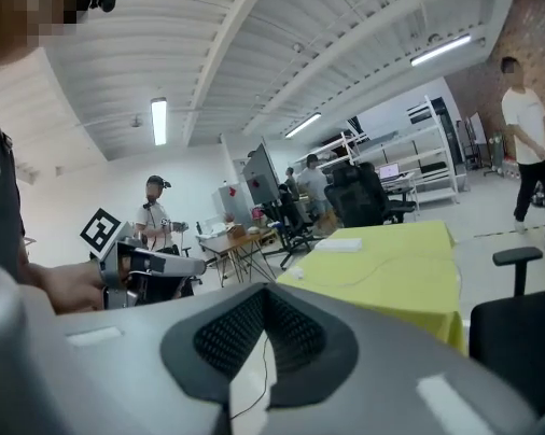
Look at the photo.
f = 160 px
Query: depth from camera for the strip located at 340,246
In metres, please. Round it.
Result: 0.71 m
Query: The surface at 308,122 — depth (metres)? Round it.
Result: 3.33 m
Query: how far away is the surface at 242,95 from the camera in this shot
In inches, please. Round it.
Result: 93 in
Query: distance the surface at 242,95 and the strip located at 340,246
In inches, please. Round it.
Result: 115 in
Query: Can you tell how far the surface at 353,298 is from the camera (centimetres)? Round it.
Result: 42 cm
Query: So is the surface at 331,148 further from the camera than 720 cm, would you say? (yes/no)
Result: no
